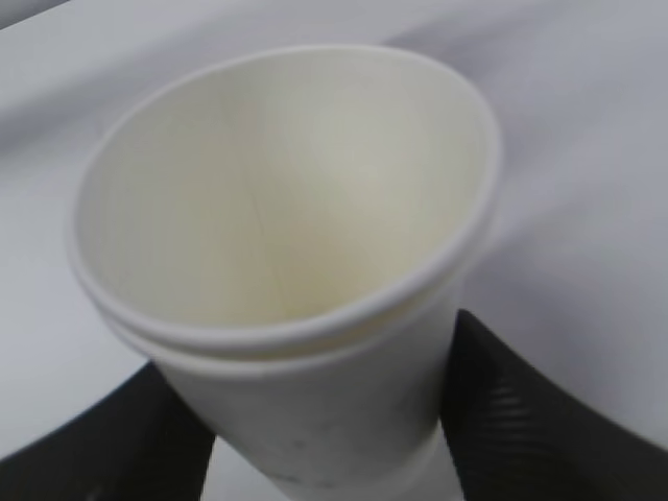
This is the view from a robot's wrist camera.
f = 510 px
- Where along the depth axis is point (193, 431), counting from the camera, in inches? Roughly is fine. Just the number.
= 4
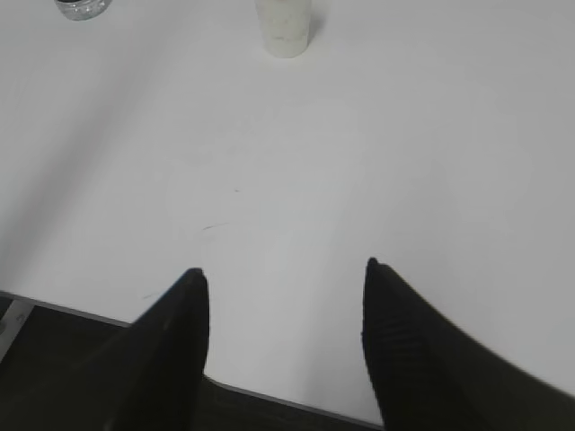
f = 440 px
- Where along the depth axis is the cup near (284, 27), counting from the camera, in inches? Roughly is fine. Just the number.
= 19
